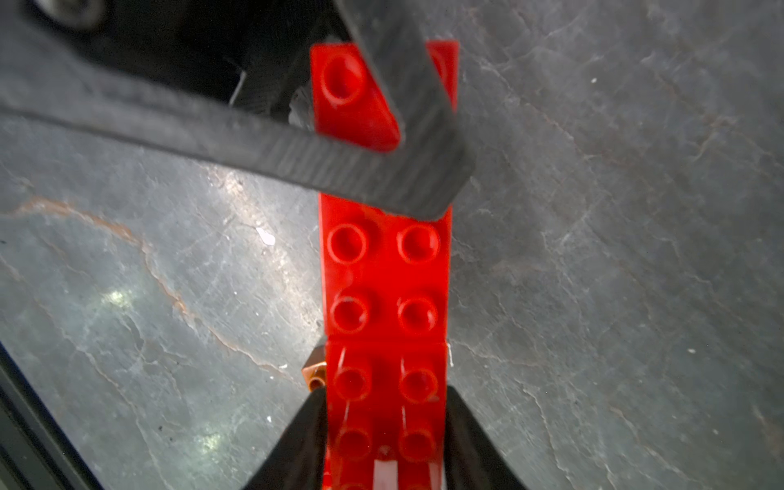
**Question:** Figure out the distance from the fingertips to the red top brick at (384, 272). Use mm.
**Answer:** roughly 53 millimeters

